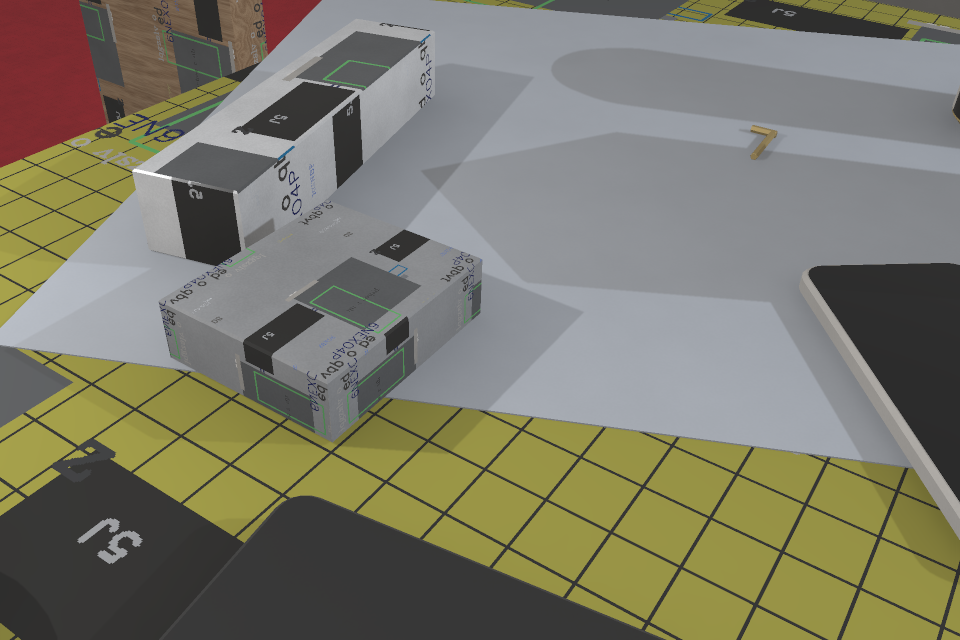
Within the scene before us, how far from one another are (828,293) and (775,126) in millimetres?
169

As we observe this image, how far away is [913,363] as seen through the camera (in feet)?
1.018

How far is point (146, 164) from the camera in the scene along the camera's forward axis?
1.143 ft

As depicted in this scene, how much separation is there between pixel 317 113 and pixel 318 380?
6.39 inches

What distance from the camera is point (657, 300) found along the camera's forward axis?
35.0 cm

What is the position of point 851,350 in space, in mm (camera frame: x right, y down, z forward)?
(129, 11, 317)

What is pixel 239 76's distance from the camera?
515 mm

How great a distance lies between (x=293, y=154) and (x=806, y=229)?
220mm

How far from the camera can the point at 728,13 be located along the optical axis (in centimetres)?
63.2

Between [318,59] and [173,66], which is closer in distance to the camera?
[318,59]

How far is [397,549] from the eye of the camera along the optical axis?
0.775ft

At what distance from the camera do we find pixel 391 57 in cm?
44.5

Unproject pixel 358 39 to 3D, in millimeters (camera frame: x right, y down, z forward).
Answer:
(-62, -142, 464)

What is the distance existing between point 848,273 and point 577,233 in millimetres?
108

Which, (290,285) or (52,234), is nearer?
(290,285)

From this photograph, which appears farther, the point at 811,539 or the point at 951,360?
the point at 951,360

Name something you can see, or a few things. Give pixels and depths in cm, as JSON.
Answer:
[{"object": "box", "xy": [323, 315], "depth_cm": 29.3}]

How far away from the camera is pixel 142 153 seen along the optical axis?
436 mm
